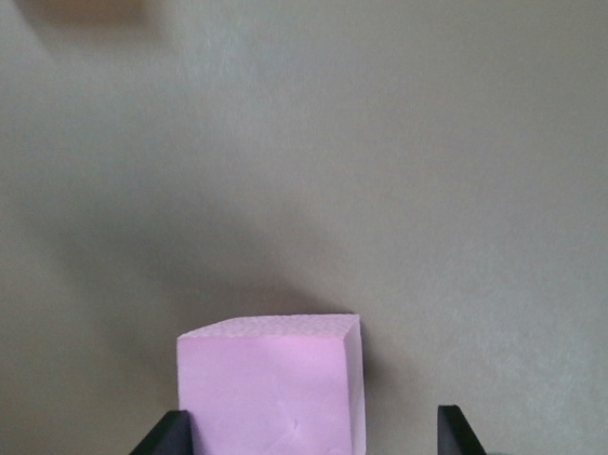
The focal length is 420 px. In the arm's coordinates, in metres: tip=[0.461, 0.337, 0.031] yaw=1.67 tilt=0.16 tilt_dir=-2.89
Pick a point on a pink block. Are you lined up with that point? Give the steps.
Pink block: at (272, 393)
Where the gripper would land: (315, 413)
Gap right in the image ≈ -0.013 m
Gap up in the image ≈ 0.013 m
Image right, in the arm's axes = (cos(yaw), sin(yaw)) = (cos(1.67), sin(1.67)) = (-0.099, 0.995)
Image up, in the arm's axes = (-sin(yaw), cos(yaw)) = (-0.995, -0.099)
Move = gap right × image right + gap up × image up = -0.013 × (-0.099, 0.995) + 0.013 × (-0.995, -0.099) = (-0.012, -0.014) m
Target = tip + move = (0.461, 0.337) + (-0.012, -0.014) = (0.449, 0.323) m
Distance to move = √((-0.012)² + (-0.014)²) = 0.018 m
Lined up (within 0.02 m)? 0.018 < 0.02, so yes
